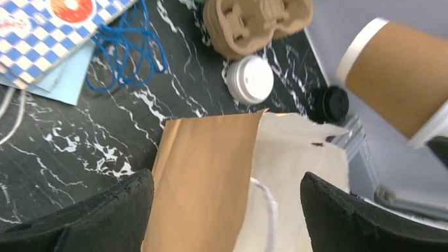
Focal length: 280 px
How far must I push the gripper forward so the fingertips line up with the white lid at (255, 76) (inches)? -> 13.4 inches
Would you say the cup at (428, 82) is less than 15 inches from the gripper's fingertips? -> Yes
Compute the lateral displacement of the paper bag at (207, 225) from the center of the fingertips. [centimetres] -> Left by 2.0 centimetres
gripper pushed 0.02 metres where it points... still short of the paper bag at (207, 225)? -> Yes
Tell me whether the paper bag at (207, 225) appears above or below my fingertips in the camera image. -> Below
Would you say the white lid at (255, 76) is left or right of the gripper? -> Right
